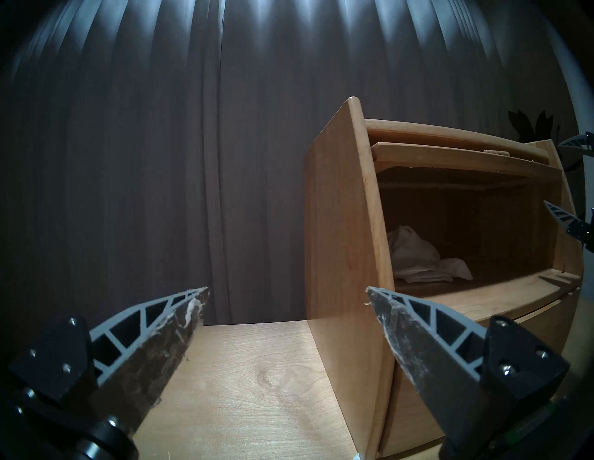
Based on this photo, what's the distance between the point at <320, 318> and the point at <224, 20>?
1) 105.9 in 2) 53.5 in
2)
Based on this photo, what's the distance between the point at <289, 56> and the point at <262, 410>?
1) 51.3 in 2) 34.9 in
1)
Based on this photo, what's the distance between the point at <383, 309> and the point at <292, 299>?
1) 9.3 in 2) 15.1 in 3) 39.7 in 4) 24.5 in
3)
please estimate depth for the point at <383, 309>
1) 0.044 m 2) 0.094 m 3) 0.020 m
2)
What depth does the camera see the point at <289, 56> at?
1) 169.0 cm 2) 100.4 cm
2)
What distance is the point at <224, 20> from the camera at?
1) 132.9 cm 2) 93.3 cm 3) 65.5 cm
2)
